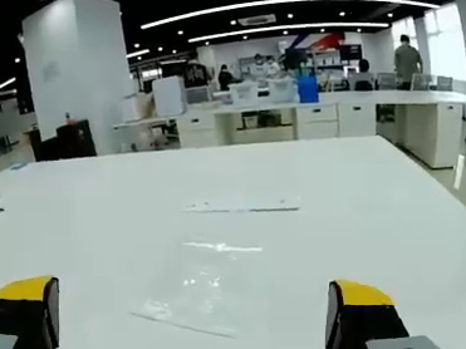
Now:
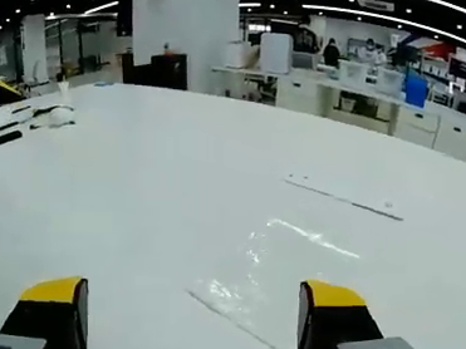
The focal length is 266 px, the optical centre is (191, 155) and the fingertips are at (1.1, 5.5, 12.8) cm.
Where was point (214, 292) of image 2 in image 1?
[151, 308]
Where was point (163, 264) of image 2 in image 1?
[108, 300]
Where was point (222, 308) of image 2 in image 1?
[160, 316]
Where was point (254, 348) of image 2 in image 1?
[198, 339]
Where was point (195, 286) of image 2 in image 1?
[135, 308]
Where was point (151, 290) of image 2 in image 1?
[104, 320]
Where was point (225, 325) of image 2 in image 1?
[166, 328]
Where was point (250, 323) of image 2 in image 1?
[184, 320]
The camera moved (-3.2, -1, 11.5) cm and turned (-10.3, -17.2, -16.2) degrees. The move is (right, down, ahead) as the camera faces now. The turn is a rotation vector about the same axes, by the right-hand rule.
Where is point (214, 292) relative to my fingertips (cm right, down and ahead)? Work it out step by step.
In image 1: (151, 308)
Lens distortion: too large to triangulate
Estimated depth ≈ 29.5 cm
Right of the camera ≈ 2.9 cm
Down from the camera ≈ 16.9 cm
From the fingertips = (right, down, depth) - fingertips = (2.9, 16.9, 29.5) - (1.1, 5.5, 12.8) = (1.8, 11.4, 16.7) cm
Would the fingertips close on that exact spot? no
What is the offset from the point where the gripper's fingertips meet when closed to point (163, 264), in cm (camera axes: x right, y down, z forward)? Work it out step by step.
In image 1: (108, 300)
Lens distortion: too large to triangulate
Estimated depth ≈ 33.9 cm
Right of the camera ≈ -3.7 cm
Down from the camera ≈ 14.9 cm
From the fingertips = (right, down, depth) - fingertips = (-3.7, 14.9, 33.9) - (1.1, 5.5, 12.8) = (-4.8, 9.4, 21.1) cm
Would the fingertips close on that exact spot? no
